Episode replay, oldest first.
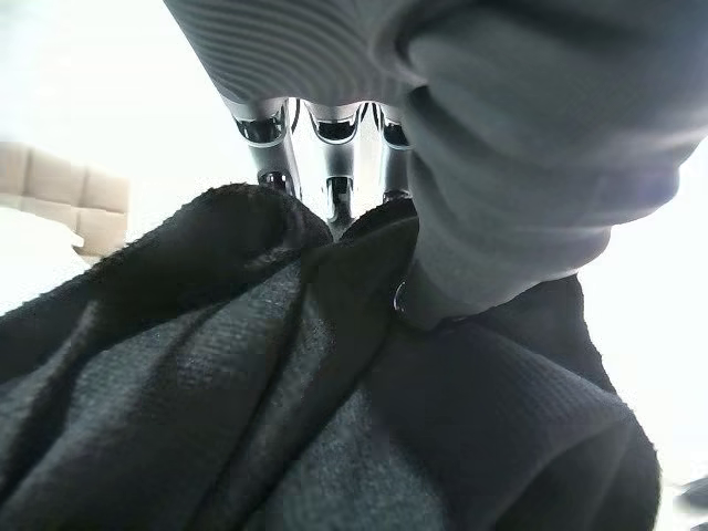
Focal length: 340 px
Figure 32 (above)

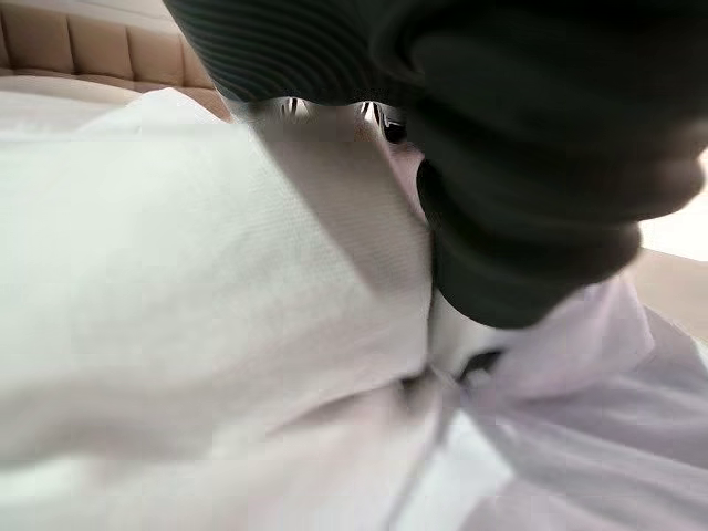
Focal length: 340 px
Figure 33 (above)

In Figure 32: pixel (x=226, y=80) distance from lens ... 6.9 cm
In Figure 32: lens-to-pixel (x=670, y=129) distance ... 4.2 cm
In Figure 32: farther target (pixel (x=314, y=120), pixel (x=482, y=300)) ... pixel (x=314, y=120)
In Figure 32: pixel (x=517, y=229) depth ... 5.6 cm
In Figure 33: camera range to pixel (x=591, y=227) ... 6.1 cm
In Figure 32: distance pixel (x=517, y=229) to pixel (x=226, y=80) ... 6.2 cm
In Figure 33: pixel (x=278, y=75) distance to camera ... 6.8 cm
